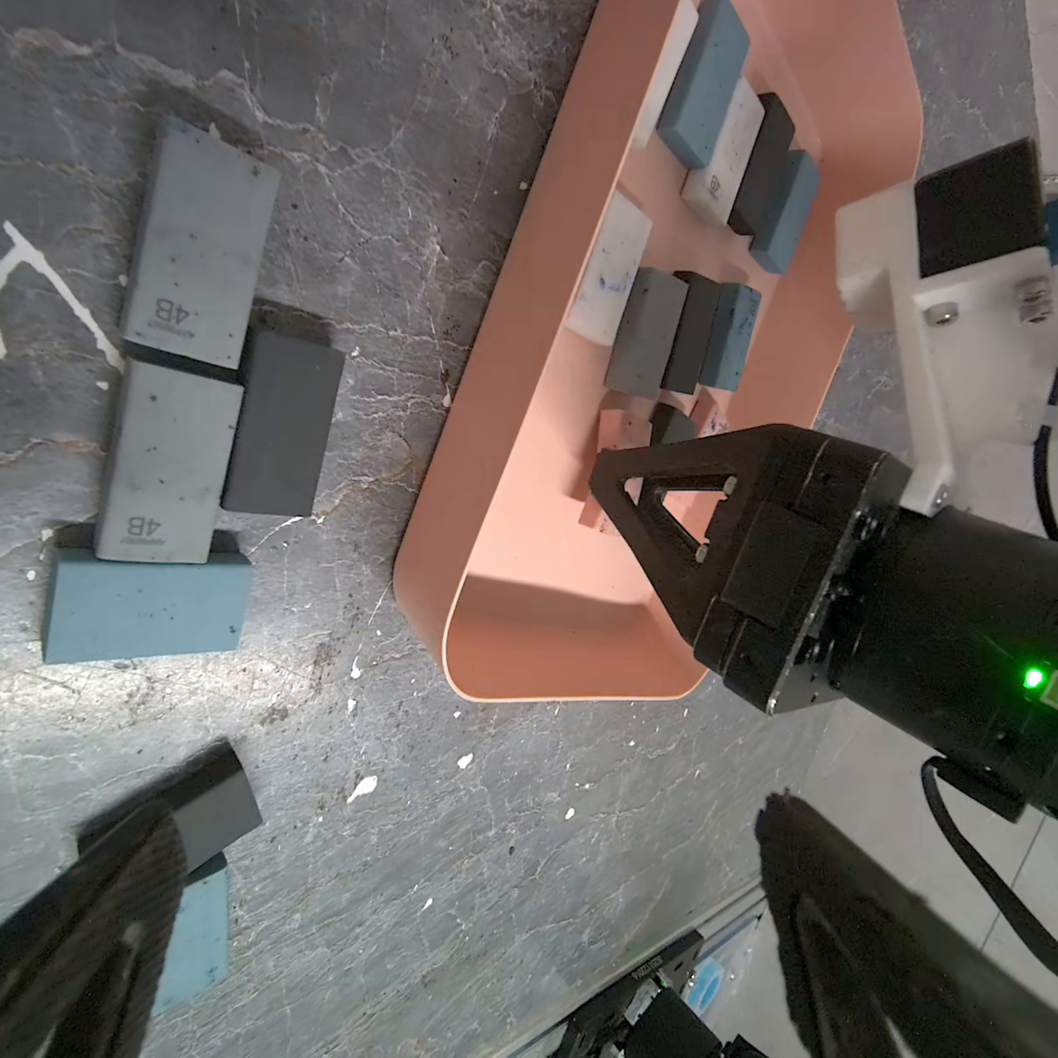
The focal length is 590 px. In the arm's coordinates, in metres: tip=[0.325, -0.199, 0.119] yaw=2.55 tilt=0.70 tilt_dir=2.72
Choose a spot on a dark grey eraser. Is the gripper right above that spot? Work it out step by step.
Dark grey eraser: at (290, 372)
Going straight down, the gripper lands at: (253, 603)
Error right in the picture ≈ 0.016 m
Error up in the picture ≈ 0.058 m
Picture right, in the arm's axes = (cos(yaw), sin(yaw)) = (cos(2.55), sin(2.55)) = (-0.830, 0.558)
Picture up, in the arm's axes = (-sin(yaw), cos(yaw)) = (-0.558, -0.830)
Move = error right * picture right + error up * picture up = 0.016 * (-0.830, 0.558) + 0.058 * (-0.558, -0.830) = (-0.046, -0.039) m
Target = tip + move = (0.325, -0.199) + (-0.046, -0.039) = (0.279, -0.238) m
Distance to move = sqrt((-0.046)^2 + (-0.039)^2) = 0.060 m
Lined up (within 0.02 m)? 0.060 >= 0.02, so no
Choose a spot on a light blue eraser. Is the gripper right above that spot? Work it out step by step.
Light blue eraser: at (778, 233)
Going straight down, the gripper lands at: (253, 603)
Error right in the picture ≈ 0.246 m
Error up in the picture ≈ 0.094 m
Picture right, in the arm's axes = (cos(yaw), sin(yaw)) = (cos(2.55), sin(2.55)) = (-0.830, 0.558)
Picture up, in the arm's axes = (-sin(yaw), cos(yaw)) = (-0.558, -0.830)
Move = error right * picture right + error up * picture up = 0.246 * (-0.830, 0.558) + 0.094 * (-0.558, -0.830) = (-0.257, 0.059) m
Target = tip + move = (0.325, -0.199) + (-0.257, 0.059) = (0.068, -0.140) m
Distance to move = sqrt((-0.257)^2 + 0.059^2) = 0.264 m
Lined up (within 0.02 m)? 0.264 >= 0.02, so no
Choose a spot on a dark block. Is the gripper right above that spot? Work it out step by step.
Dark block: at (766, 167)
Going straight down, the gripper lands at: (253, 603)
Error right in the picture ≈ 0.226 m
Error up in the picture ≈ 0.118 m
Picture right, in the arm's axes = (cos(yaw), sin(yaw)) = (cos(2.55), sin(2.55)) = (-0.830, 0.558)
Picture up, in the arm's axes = (-sin(yaw), cos(yaw)) = (-0.558, -0.830)
Move = error right * picture right + error up * picture up = 0.226 * (-0.830, 0.558) + 0.118 * (-0.558, -0.830) = (-0.253, 0.028) m
Target = tip + move = (0.325, -0.199) + (-0.253, 0.028) = (0.072, -0.171) m
Distance to move = sqrt((-0.253)^2 + 0.028^2) = 0.255 m
Lined up (within 0.02 m)? 0.255 >= 0.02, so no
